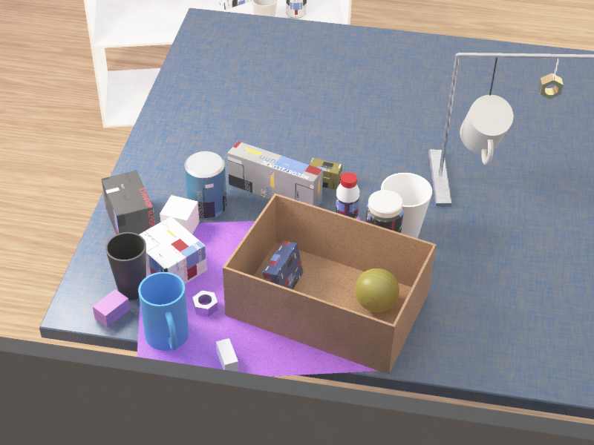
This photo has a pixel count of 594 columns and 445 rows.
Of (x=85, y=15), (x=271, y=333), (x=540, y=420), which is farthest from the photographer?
(x=85, y=15)

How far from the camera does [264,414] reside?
1.14 metres

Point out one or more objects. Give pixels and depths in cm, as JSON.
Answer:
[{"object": "box", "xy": [128, 203], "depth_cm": 182.6}]

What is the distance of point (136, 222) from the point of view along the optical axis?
72.01 inches

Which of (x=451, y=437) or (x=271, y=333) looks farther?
(x=271, y=333)

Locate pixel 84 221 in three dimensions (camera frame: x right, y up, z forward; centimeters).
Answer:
(-63.5, 0.3, 302.1)

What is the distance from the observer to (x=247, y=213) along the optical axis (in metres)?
1.92

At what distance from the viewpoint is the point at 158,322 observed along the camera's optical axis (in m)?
1.63

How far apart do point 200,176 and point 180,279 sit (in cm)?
25.9

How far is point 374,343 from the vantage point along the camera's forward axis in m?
1.61

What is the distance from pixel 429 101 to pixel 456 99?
2.37 inches

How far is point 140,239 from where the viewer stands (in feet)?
5.65

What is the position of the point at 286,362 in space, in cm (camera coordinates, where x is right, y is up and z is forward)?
(-1.8, -23.1, 166.8)

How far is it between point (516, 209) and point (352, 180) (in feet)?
1.12

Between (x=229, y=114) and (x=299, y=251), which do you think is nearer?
(x=299, y=251)

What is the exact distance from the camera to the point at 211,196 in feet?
6.14

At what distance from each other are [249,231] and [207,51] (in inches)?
28.77

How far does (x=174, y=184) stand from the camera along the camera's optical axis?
6.503 ft
